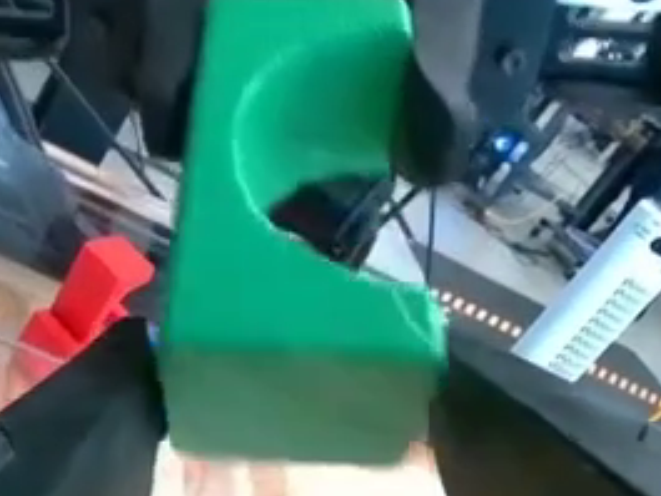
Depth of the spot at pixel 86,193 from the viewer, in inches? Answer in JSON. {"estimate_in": 19.9}
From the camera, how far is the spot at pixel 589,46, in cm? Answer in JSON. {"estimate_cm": 19.7}
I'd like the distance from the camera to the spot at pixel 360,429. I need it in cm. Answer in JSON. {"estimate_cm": 10.0}
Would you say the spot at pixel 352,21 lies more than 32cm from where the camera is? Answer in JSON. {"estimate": false}
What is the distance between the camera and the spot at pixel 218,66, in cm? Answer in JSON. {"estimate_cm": 11.9}
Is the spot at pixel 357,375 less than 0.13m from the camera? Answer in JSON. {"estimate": true}
